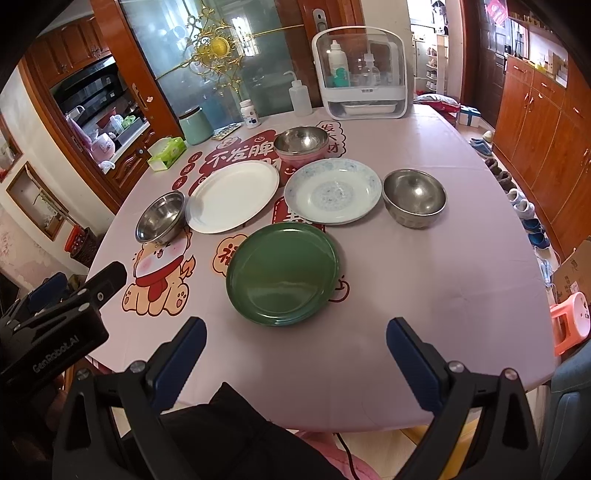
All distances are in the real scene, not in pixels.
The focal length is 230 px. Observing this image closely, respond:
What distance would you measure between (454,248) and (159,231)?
0.623 m

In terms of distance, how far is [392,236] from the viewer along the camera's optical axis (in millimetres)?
344

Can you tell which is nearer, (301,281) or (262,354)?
(262,354)

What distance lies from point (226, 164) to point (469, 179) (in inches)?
24.61

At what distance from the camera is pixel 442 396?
5.7cm

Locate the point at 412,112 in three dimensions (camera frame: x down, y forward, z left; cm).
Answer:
(-47.0, 56.6, -38.4)

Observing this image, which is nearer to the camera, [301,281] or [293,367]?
[293,367]

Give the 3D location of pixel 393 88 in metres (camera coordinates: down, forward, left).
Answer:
(-0.460, 0.457, -0.270)

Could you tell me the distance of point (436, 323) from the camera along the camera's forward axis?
0.839ft

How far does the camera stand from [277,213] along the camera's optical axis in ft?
1.393

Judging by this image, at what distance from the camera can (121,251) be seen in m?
0.496

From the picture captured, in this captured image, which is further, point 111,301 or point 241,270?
point 111,301

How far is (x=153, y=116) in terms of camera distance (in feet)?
2.305

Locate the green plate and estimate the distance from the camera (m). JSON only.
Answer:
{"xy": [283, 273], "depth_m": 0.345}

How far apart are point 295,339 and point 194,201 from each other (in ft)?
1.322

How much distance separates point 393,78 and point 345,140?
10.19 inches

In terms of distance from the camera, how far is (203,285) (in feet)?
1.223

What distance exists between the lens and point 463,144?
440 mm
